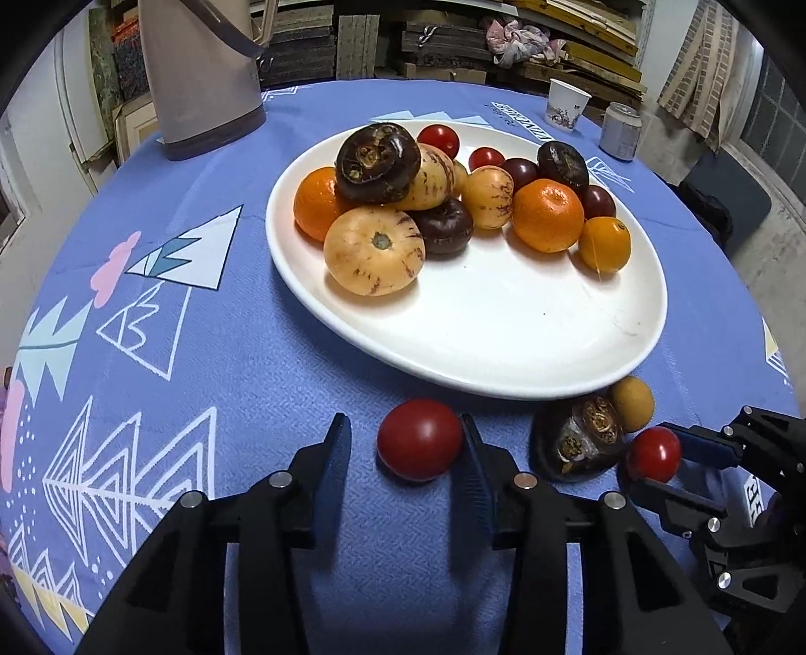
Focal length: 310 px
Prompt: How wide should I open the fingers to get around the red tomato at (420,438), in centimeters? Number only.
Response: 2.9

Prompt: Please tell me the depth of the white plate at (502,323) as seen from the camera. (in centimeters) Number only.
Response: 15.1

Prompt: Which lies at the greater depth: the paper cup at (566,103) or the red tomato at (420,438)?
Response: paper cup

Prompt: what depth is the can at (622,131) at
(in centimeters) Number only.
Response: 29.8

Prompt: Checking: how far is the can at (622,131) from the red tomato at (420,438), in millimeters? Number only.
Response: 521

